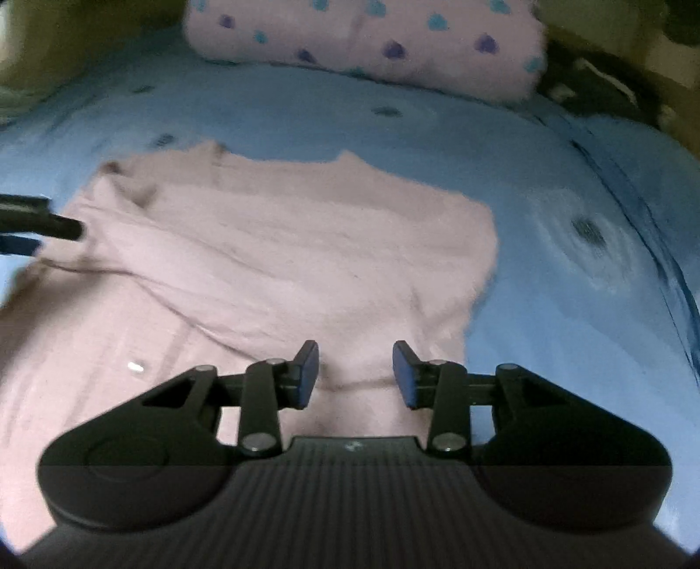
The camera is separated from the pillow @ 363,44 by 546 mm.
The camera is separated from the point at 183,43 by 945 mm.
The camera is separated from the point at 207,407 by 73 mm.
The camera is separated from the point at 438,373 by 98 mm.
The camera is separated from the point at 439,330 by 211 mm.
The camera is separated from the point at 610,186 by 427 mm.
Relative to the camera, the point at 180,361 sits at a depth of 185 mm.
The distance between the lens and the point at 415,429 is 163 mm.
